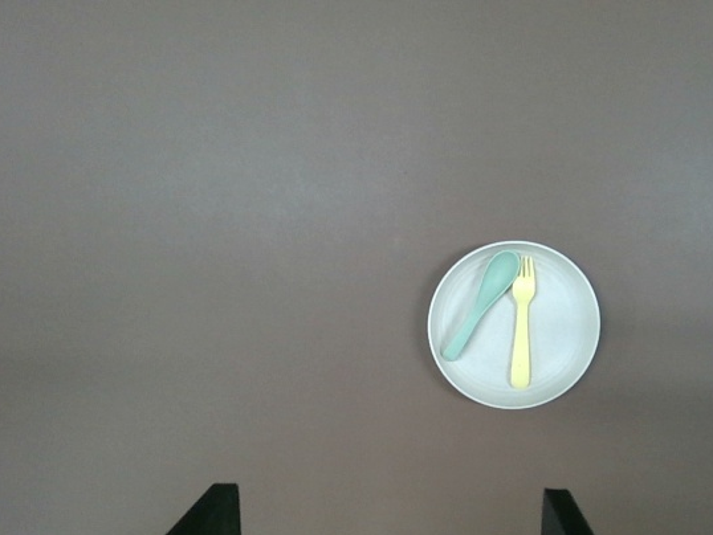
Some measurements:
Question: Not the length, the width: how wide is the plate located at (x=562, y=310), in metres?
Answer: 0.204 m

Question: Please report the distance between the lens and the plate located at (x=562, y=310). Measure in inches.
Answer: 24.2 in or so.

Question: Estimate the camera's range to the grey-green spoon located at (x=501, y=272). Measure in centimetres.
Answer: Maybe 60.1 cm.

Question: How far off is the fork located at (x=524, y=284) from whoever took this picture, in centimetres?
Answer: 60.5 cm.

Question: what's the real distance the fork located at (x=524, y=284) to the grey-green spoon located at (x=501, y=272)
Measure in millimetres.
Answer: 31 mm

